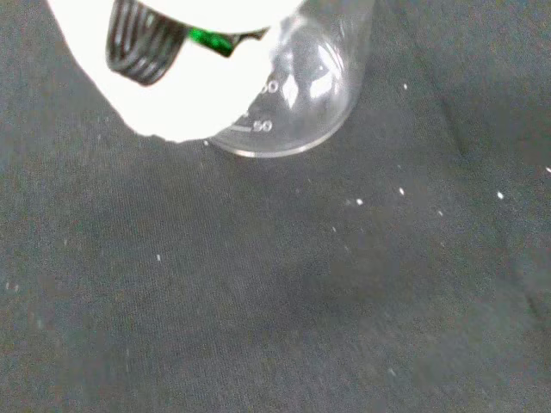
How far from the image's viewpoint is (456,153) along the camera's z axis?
0.607 feet

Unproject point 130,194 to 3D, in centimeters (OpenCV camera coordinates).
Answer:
(-4.8, -0.4, 17.3)

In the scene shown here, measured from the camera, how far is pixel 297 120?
7.24 inches

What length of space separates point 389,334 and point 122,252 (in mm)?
86

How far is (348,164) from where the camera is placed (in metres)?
0.18

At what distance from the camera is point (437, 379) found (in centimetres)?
15.5

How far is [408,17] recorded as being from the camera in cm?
20.5

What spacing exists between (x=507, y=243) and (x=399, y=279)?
0.04 meters

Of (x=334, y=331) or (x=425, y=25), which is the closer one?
(x=334, y=331)

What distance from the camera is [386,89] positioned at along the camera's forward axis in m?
0.19

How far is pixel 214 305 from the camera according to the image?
0.16 metres

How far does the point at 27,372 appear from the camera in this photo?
0.15 metres

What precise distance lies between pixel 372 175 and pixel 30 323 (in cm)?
11.7

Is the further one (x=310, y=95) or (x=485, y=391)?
(x=310, y=95)

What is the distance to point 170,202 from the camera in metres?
0.17

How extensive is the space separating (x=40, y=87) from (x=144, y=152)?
0.149 ft

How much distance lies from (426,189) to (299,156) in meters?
0.04

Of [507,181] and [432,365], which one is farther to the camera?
[507,181]

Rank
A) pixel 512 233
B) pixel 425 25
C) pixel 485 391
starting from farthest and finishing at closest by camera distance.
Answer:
pixel 425 25
pixel 512 233
pixel 485 391

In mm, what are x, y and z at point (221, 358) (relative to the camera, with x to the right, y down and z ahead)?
(-16, 44, 154)

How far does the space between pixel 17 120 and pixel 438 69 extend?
0.15m

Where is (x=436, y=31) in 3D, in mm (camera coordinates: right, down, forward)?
(61, -68, 204)

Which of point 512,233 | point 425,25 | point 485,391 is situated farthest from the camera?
point 425,25
